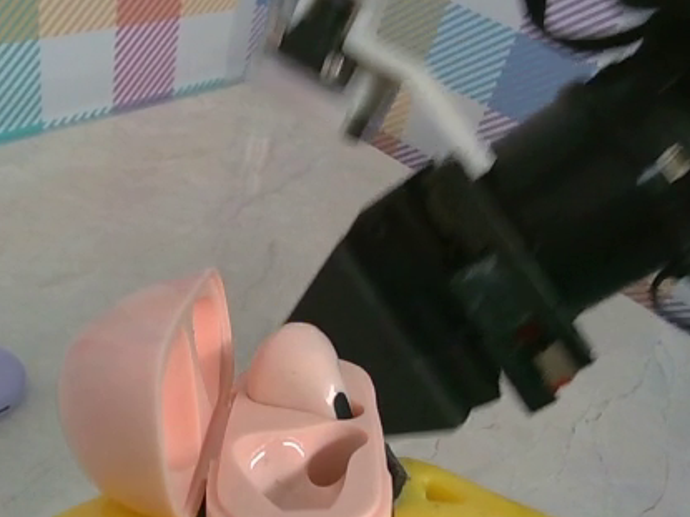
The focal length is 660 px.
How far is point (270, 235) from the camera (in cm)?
58.0
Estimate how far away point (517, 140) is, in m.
0.179
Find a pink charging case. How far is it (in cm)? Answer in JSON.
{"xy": [291, 477], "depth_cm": 7.6}
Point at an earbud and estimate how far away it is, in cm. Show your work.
Location: (295, 373)
Endpoints: (254, 359), (339, 375)
Size in pixels = sqrt((339 - 254)^2 + (375 - 359)^2) = 86 px
Actual size: about 1.1 cm
Depth = focal length * actual size / size in pixels = 660 * 1.1 / 86 = 8.4 cm
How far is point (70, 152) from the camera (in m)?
0.614
